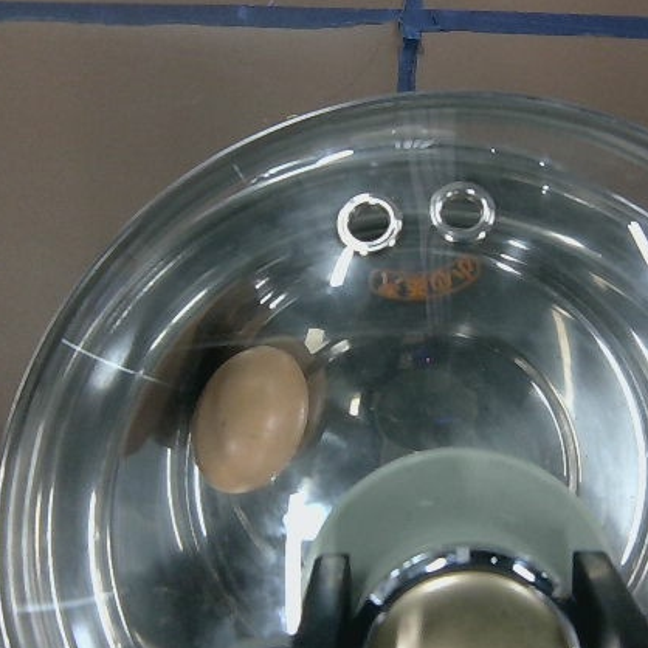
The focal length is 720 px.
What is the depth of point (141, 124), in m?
0.33
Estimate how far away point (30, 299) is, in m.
0.34
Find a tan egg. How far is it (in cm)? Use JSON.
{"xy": [250, 419], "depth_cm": 27.4}
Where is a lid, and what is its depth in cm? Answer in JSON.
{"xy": [507, 309], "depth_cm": 28.4}
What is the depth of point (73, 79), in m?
0.33
